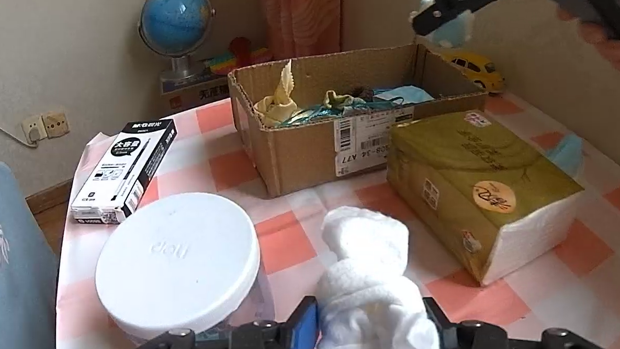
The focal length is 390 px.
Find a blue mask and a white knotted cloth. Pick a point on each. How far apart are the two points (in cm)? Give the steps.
Blue mask: at (406, 92), depth ≈ 40.2 cm
White knotted cloth: at (369, 281), depth ≈ 14.2 cm
Offset across the image ≈ 15.9 cm
Depth offset = 40.2 - 14.2 = 26.0 cm
Total distance = √(offset across the image² + depth offset²) = √(15.9² + 26.0²) = 30.5 cm
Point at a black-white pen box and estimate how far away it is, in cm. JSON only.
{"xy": [126, 171], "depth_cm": 32.6}
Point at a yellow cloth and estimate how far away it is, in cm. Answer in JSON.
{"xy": [280, 98], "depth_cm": 37.3}
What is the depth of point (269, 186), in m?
0.322
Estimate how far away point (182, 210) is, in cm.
21.5
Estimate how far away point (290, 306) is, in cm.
25.0
